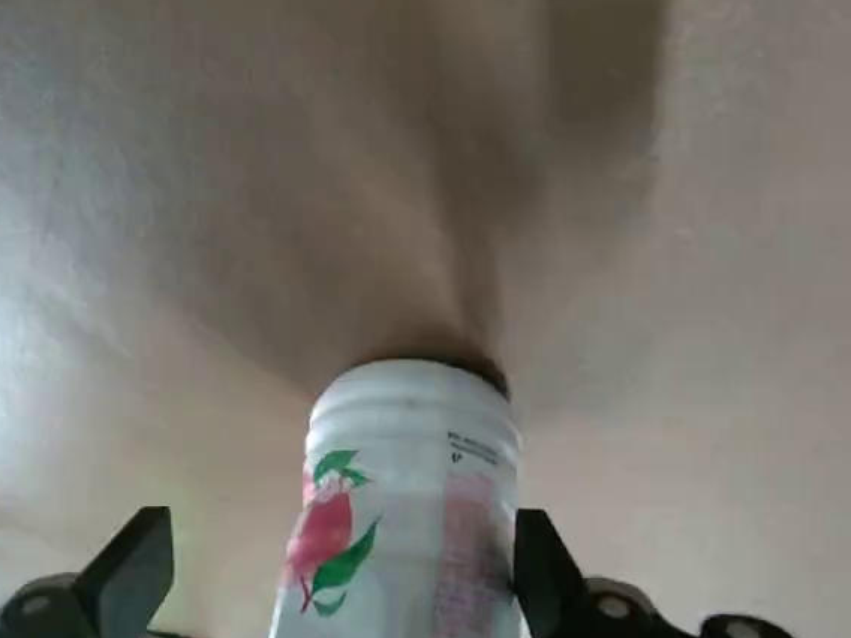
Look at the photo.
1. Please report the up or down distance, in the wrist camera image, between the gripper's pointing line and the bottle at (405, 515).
About 1.1 centimetres up.
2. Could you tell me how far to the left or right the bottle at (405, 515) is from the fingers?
Just about 1.5 centimetres to the right.
